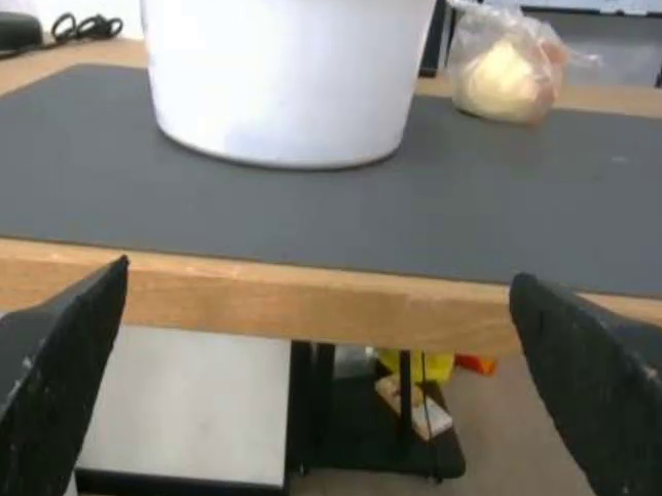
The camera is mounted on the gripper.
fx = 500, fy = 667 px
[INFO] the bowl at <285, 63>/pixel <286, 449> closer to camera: The bowl at <285, 63>.
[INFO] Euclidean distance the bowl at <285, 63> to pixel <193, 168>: 0.078 m.
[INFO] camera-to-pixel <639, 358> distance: 0.090 m.
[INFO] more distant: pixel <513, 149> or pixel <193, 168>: Pixel <513, 149>.
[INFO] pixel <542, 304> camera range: 0.112 m.
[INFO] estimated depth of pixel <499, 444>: 1.405 m.
